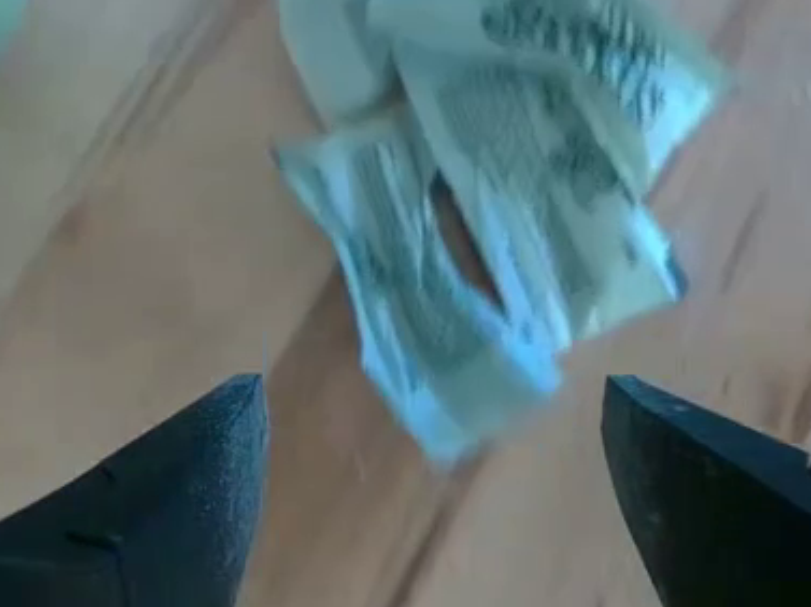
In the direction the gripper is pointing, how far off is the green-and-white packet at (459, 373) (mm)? 8mm from the fingertips.
